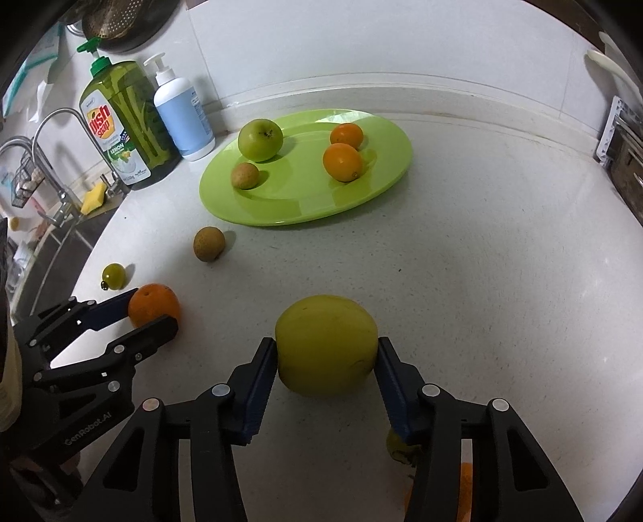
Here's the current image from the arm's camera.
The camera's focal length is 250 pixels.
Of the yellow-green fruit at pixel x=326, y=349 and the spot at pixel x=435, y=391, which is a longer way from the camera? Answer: The yellow-green fruit at pixel x=326, y=349
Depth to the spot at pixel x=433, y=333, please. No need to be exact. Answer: 13 centimetres
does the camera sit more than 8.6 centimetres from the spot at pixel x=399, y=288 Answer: Yep
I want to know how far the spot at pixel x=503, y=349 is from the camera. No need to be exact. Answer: 12 centimetres
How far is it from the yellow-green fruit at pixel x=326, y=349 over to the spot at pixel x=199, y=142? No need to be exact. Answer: 35 centimetres
